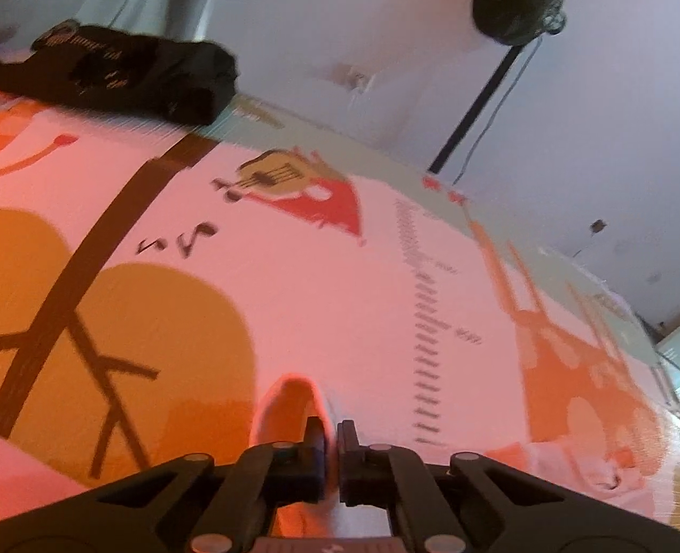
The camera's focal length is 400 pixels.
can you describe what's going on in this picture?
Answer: a dark two-fingered gripper is reaching over a mat printed with cartoon pictures, with some pinkish fabric by its fingertips. a black fabric item lies at the far left edge, and a dark pole stands against a pale wall behind. the whole view is tilted.
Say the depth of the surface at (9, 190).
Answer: 220 millimeters
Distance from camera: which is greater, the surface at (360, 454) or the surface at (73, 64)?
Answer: The surface at (73, 64)
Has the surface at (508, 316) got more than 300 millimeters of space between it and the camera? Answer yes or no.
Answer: Yes
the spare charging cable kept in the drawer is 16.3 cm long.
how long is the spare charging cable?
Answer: the spare charging cable is 16.3 cm long.
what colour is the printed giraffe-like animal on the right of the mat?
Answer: orange with paler patches
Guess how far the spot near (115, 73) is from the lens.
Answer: 348 millimeters
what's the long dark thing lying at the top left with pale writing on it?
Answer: it looks like a black fabric bag or bundled cloth with some pale lettering on it.
